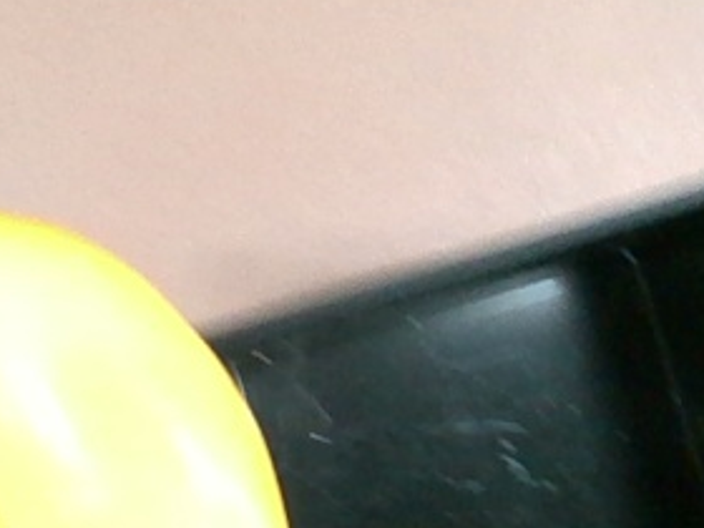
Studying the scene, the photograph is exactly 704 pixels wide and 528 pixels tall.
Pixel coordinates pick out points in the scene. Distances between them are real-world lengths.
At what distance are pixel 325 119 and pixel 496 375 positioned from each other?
9.6cm

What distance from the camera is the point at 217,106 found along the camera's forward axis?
0.304m

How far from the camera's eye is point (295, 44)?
1.011ft

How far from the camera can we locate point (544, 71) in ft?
1.043

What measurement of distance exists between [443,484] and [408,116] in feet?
0.376

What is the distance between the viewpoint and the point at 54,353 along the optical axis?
0.118 m

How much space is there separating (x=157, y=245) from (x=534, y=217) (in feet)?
0.388

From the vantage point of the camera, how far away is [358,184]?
12.12 inches

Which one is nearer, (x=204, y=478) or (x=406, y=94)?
(x=204, y=478)

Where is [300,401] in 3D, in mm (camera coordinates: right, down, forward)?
(-16, 42, 299)

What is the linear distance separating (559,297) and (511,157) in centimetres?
4.6

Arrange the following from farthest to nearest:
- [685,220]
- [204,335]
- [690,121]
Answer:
[690,121] > [204,335] > [685,220]

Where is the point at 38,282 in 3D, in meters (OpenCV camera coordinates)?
(-0.040, 0.002, 0.121)

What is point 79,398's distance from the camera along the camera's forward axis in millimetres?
118

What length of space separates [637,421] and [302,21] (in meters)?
0.162

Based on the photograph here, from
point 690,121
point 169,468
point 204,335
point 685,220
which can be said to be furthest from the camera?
point 690,121

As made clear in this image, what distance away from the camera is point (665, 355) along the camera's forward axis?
1.028 feet

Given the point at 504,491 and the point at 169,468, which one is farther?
the point at 504,491

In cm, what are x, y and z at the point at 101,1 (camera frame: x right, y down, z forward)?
(-7.9, -8.2, 30.1)

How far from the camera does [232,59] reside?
30.6 centimetres

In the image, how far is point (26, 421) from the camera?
0.383 feet

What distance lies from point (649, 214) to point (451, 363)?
0.076 meters
